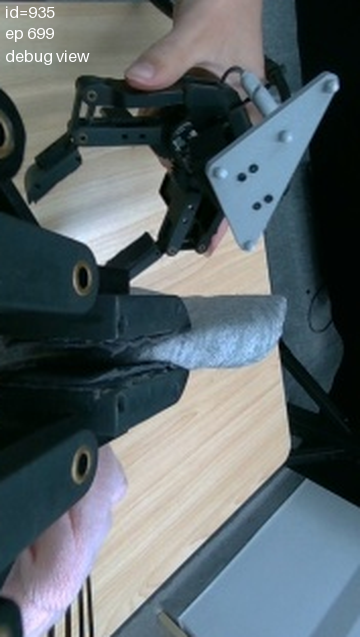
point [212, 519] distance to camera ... 577mm
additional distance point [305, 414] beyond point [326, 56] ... 279mm
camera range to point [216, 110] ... 242mm
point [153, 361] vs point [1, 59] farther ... point [1, 59]
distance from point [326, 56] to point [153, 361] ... 1589mm
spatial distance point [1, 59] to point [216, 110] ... 181mm
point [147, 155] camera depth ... 413mm
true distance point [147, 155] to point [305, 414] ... 1422mm
